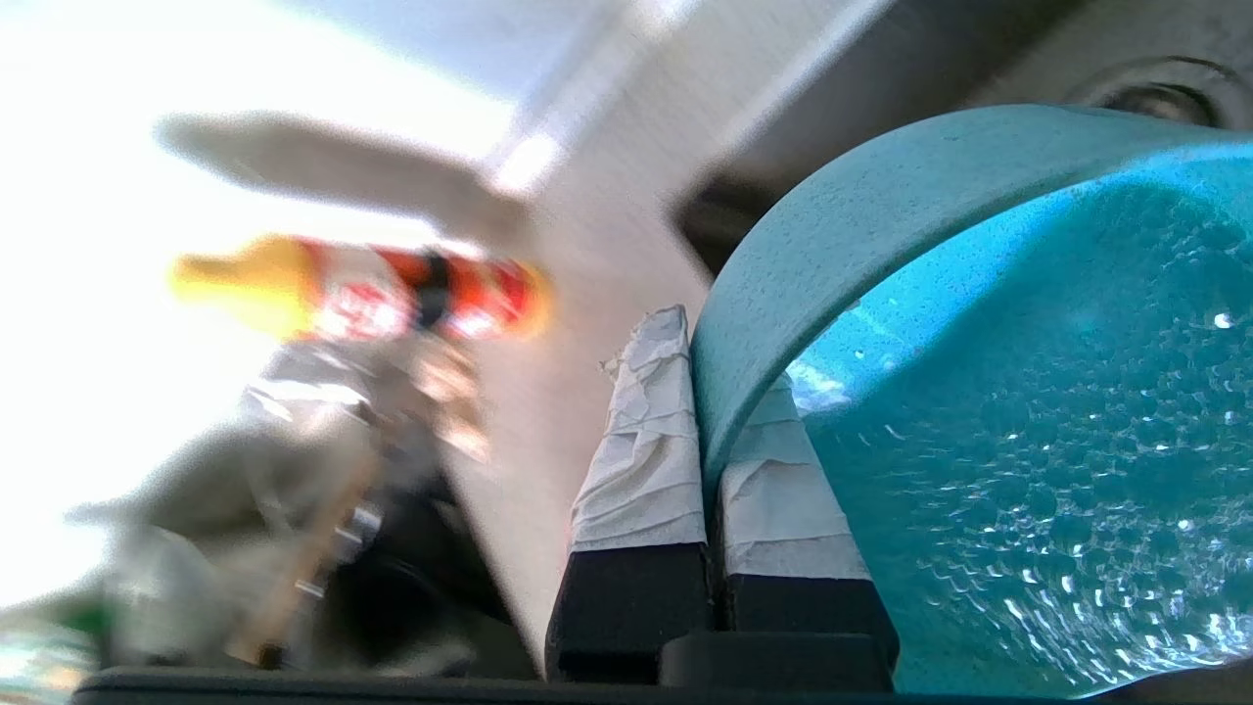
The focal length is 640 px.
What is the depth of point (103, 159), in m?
0.31
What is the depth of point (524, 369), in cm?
49.9
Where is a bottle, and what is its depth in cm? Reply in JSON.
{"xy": [306, 290], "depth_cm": 31.5}
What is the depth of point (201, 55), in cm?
28.9
